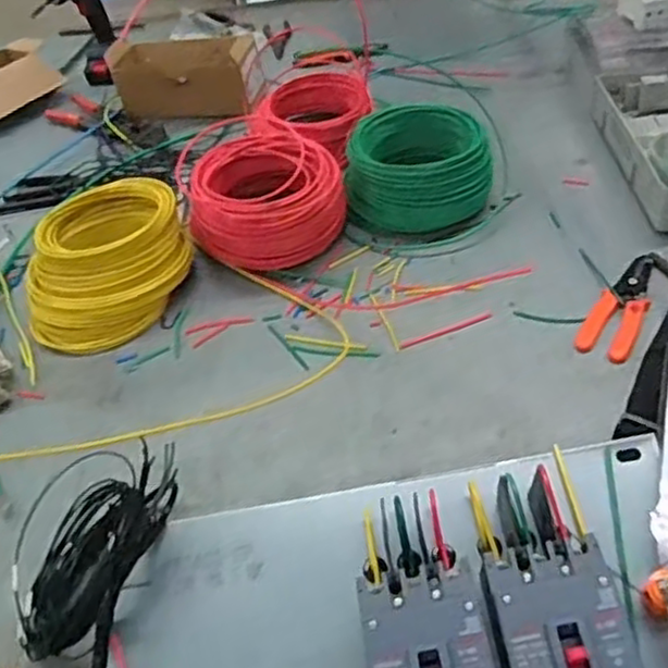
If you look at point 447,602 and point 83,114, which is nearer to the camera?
point 447,602

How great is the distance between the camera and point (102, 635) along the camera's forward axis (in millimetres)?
521

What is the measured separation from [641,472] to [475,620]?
0.602ft

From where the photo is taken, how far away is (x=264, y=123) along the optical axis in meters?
1.040

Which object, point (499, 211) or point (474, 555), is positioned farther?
point (499, 211)

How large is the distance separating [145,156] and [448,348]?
0.574 meters

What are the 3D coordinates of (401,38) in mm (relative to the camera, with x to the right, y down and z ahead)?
(121, -527, 1279)

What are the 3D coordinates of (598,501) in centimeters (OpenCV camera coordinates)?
(19.4, 12.1, 55.1)

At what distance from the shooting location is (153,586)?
54.9 centimetres

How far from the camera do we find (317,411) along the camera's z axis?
71.9cm

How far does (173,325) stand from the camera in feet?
2.732

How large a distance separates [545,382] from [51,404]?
19.13 inches

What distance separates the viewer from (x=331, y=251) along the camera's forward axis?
901mm

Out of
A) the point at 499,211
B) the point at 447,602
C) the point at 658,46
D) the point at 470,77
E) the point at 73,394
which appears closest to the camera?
the point at 447,602

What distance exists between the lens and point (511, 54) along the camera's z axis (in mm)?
1204

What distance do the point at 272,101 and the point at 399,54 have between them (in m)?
0.341

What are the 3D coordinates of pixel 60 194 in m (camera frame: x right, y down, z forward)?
(-0.382, -0.197, 1.043)

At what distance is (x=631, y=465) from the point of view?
563mm

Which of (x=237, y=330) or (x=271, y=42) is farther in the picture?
(x=271, y=42)

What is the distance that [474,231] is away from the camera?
880 millimetres

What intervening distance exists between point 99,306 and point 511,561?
0.526m

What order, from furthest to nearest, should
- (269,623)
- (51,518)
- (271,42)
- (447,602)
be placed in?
1. (271,42)
2. (51,518)
3. (269,623)
4. (447,602)

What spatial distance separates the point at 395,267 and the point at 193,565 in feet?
1.362
